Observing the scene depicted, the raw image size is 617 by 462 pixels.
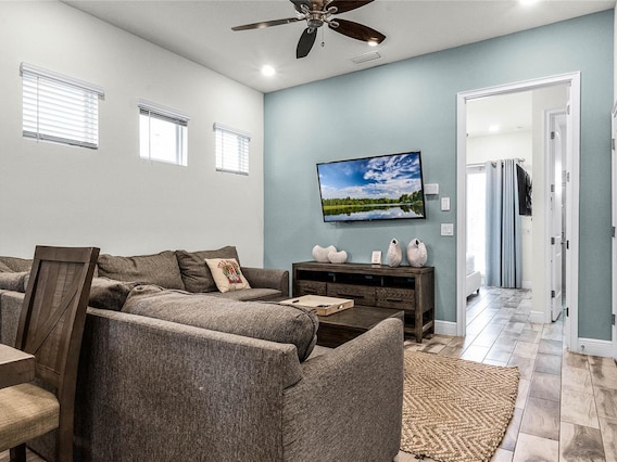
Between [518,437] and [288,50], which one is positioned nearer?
[518,437]

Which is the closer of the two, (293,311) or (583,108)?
(293,311)

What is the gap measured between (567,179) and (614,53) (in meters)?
1.04

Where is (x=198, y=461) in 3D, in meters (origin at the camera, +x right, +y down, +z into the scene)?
(-0.33, 0.70, 1.21)

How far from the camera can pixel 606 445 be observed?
6.40 feet

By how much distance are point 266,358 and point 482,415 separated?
68.7 inches

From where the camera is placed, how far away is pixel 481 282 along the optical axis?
7221 mm

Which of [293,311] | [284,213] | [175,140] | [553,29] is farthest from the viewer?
[284,213]

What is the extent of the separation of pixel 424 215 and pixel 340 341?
2.08 metres

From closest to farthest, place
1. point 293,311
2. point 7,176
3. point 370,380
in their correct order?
point 293,311
point 370,380
point 7,176

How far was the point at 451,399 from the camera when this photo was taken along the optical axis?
2.45 meters

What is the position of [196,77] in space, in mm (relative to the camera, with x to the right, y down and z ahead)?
(-1224, -1674, 4363)

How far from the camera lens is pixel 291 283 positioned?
4801mm

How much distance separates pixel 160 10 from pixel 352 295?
312cm

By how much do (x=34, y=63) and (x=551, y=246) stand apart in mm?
5164

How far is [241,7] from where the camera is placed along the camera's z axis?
327cm

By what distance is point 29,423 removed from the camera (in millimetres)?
1244

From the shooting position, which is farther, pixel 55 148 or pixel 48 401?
pixel 55 148

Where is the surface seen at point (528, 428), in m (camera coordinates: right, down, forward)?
(1.17, 1.05, 2.12)

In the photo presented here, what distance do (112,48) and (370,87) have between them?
261cm

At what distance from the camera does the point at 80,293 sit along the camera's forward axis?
142 cm

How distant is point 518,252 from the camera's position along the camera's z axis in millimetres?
7067

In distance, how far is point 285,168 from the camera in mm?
5149
